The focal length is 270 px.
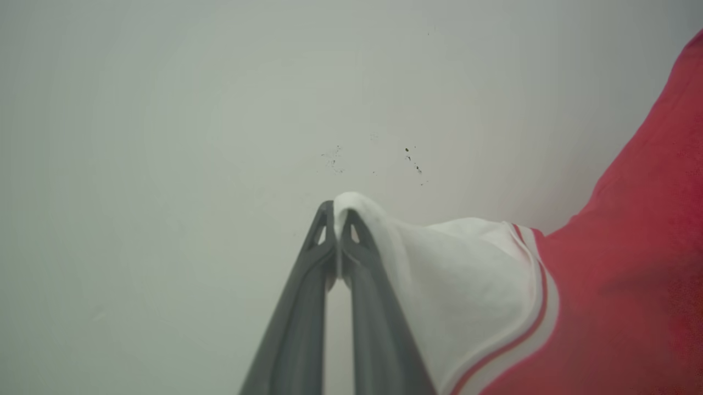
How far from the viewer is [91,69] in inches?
11.82

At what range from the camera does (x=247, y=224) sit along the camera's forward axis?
336 millimetres

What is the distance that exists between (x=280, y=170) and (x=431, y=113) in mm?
232

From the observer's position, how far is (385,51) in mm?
382

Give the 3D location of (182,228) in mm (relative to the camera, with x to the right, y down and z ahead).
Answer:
(-206, 50, 318)

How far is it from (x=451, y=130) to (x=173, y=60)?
38.2 cm

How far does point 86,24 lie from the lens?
29.9cm

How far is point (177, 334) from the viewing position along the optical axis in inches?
12.22

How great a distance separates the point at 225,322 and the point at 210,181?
175mm

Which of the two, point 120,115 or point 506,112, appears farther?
point 506,112

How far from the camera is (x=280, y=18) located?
13.64 inches

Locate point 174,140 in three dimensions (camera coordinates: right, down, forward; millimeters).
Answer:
(-215, -56, 318)

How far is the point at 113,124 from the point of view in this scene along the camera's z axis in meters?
0.304

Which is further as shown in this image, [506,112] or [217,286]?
[506,112]

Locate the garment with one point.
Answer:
(615, 285)

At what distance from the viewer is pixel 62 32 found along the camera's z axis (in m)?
0.293

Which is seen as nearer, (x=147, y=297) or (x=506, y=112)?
(x=147, y=297)

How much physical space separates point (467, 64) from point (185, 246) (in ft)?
1.528
